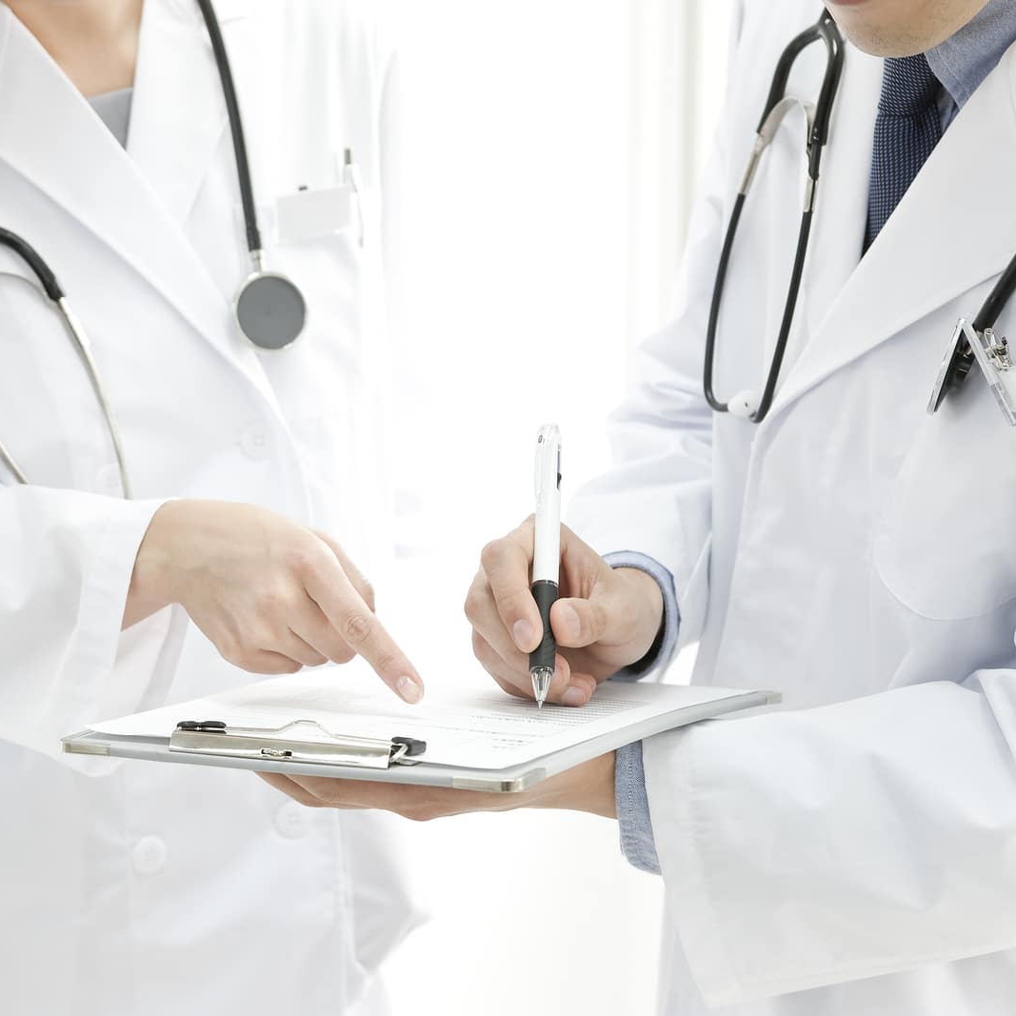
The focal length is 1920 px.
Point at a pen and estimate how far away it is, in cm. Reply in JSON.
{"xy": [547, 555], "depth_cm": 96.2}
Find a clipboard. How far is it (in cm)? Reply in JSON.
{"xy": [397, 748], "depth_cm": 80.9}
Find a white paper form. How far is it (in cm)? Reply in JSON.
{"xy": [427, 721], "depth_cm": 88.7}
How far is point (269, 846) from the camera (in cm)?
112.4
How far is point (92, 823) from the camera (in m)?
1.088
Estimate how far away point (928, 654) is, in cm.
91.2
